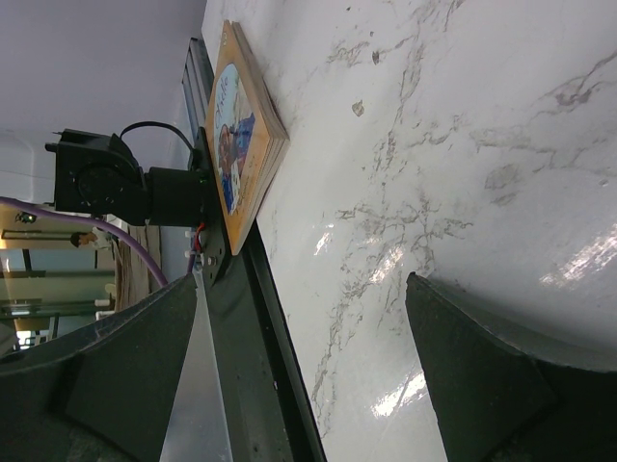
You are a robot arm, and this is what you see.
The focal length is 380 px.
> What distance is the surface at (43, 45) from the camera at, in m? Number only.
0.538
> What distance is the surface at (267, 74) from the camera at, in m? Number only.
0.302
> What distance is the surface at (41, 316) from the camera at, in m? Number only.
4.111
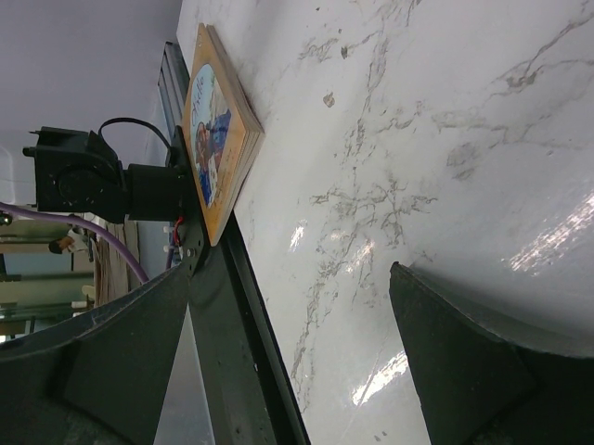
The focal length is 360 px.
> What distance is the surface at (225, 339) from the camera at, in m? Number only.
0.314
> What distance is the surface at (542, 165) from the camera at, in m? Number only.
0.106
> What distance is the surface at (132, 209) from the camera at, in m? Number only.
0.371
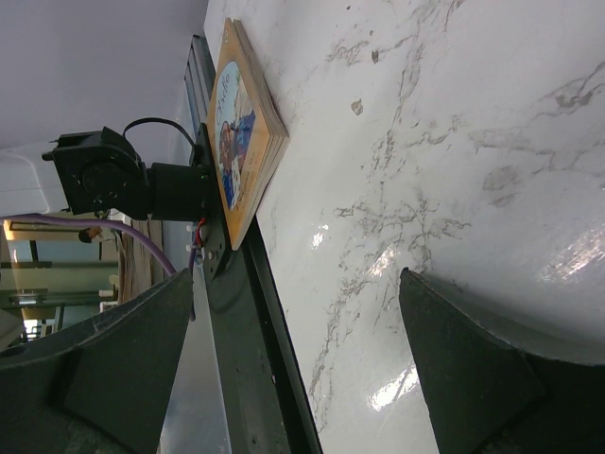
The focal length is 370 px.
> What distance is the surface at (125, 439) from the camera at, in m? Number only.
0.092
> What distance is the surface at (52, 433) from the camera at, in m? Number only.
0.066
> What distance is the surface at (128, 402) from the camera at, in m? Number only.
0.094
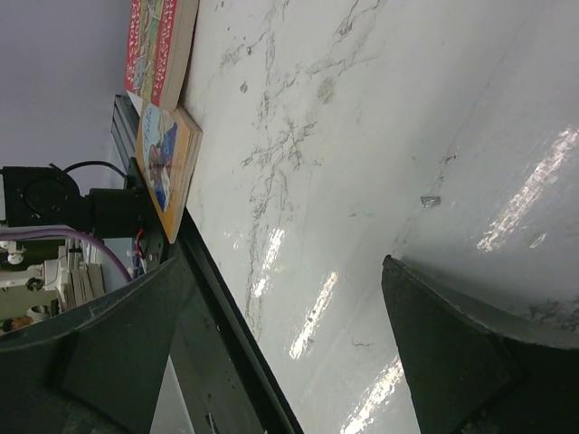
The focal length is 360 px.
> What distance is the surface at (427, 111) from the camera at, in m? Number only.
0.137
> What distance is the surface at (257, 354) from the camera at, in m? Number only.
0.251
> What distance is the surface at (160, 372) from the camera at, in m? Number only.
0.122
